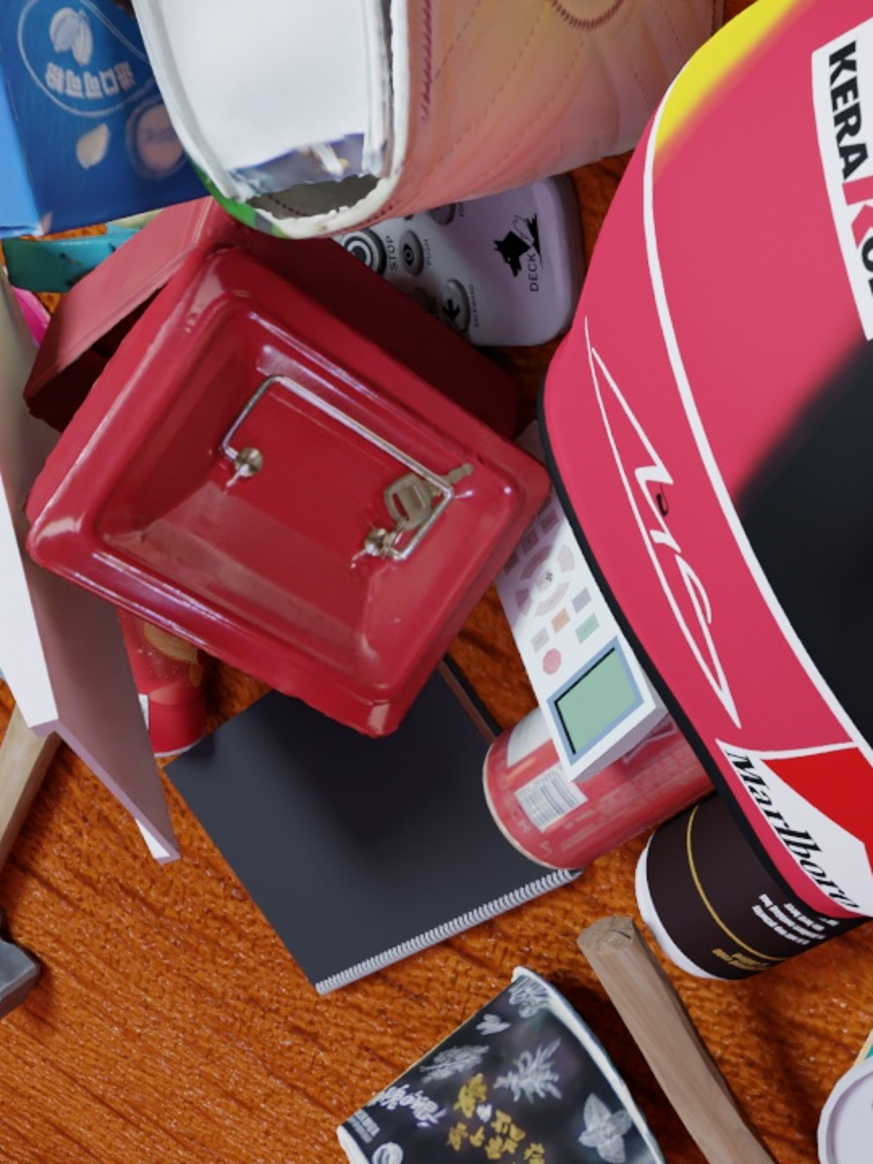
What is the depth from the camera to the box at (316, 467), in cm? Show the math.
Edges: (47, 331), (504, 566)
Actual span across the line of sight ≈ 19.5 cm
Apparent span = √((504 − 47)² + (566 − 331)²) = 514 px
Focal length ≈ 1480 px
Distance = focal length × actual span / apparent span = 1480 × 19.5 / 514 = 56.1 cm
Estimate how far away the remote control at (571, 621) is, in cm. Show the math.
Edges: (520, 538), (630, 752)
Actual span across the line of sight ≈ 9.2 cm
Apparent span = √((630 − 520)² + (752 − 538)²) = 241 px
Distance = focal length × actual span / apparent span = 1480 × 9.2 / 241 = 56.5 cm
